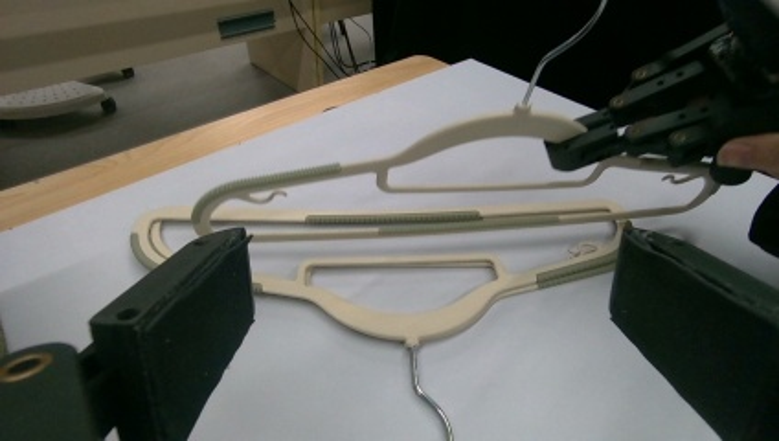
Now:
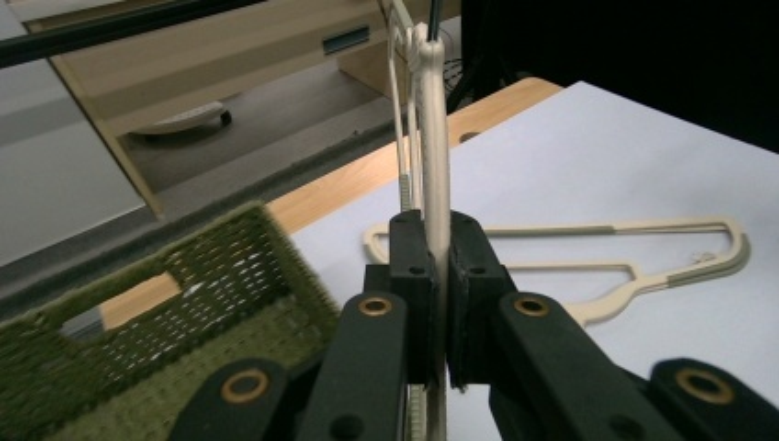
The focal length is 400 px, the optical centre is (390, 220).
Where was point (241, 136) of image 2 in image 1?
[126, 128]
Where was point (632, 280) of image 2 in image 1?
[494, 279]
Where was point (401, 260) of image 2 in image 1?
on the gripper
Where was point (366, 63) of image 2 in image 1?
[277, 55]
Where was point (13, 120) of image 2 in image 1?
out of view
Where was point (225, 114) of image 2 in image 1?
[107, 102]
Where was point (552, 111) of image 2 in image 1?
[433, 85]
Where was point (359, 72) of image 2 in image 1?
[270, 65]
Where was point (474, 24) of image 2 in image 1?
[387, 17]
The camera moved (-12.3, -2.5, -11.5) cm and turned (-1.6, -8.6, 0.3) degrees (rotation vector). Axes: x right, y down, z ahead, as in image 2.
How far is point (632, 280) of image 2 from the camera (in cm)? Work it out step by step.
Match in image 1: (494, 279)
Lens distortion: small
Without the rotation = (494, 279) rotated by (1.6, 8.6, -0.3) degrees = (561, 270)
Parallax in x = 561 - 632 = -71 px
Pixels from centre = 561 - 390 = 171 px
Depth = (focal length * move right - pixels from centre * move ahead) / parallax = (400 * (-12.3) - 171 * (-11.5)) / (-71) = (-4920 - (-1966.5)) / (-71) = -2953.5 / (-71) = 41.6 cm
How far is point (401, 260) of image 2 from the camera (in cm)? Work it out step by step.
Match in image 1: it moves with the camera, so can't triangulate
Estimated depth ~ 8.6 cm
